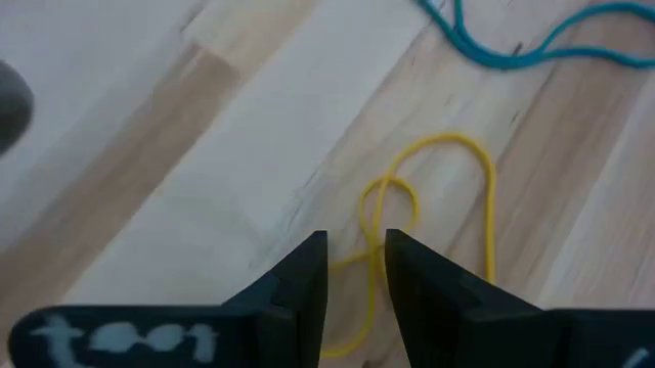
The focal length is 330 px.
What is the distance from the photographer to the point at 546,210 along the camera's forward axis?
0.119m

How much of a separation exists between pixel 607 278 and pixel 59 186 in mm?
197

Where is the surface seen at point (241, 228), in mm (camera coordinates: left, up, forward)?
(31, -14, 117)

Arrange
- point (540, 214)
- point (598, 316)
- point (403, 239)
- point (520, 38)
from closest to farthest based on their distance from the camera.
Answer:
point (598, 316) → point (403, 239) → point (540, 214) → point (520, 38)

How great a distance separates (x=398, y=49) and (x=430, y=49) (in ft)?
0.044

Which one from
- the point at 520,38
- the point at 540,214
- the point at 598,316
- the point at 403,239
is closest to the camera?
the point at 598,316

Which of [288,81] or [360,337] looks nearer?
[360,337]

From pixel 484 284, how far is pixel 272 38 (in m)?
0.122

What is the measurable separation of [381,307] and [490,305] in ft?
0.179

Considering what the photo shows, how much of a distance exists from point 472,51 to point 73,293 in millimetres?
174

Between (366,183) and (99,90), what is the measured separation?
0.112 meters

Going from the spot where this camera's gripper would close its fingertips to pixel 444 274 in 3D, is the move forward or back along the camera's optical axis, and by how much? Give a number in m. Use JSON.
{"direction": "back", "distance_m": 0.036}

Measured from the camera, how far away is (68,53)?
136mm

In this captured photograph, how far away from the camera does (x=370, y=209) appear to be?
0.390 feet

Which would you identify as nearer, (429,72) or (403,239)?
(403,239)

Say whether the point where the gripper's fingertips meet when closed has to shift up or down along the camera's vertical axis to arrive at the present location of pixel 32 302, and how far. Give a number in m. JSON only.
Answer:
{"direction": "down", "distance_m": 0.019}

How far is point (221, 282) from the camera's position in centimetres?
11.2

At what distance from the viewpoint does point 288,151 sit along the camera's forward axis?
0.125 m

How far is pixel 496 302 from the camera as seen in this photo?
0.200 ft

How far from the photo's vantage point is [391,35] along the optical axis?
0.139m

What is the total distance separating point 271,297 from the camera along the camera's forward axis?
6.3cm

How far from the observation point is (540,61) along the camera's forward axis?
0.446ft

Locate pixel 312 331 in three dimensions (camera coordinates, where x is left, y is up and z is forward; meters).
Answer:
(0.004, -0.030, 0.069)

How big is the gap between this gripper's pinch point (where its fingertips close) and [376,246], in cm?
0.9

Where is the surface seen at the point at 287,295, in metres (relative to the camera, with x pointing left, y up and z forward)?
(0.008, -0.021, 0.064)

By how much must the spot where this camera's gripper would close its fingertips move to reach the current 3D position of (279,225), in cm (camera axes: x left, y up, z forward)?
(2.8, 0.6, 0.8)
